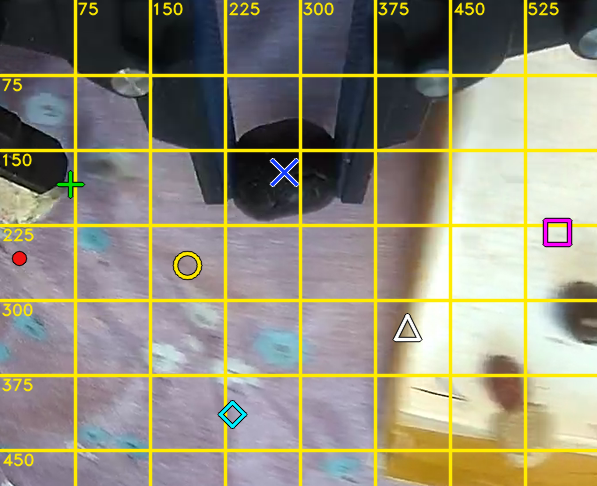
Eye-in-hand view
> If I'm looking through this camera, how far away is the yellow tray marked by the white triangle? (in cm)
22.5
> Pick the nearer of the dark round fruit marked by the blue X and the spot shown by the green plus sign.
dark round fruit marked by the blue X
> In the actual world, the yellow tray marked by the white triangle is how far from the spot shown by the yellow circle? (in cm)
10.0
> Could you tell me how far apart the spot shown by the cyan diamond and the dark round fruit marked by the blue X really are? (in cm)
20.2
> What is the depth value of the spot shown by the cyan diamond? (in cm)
28.3
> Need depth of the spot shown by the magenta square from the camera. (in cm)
19.5
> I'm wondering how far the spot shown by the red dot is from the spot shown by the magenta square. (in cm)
25.4
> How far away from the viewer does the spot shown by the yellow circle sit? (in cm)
24.0
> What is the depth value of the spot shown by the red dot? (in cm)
25.9
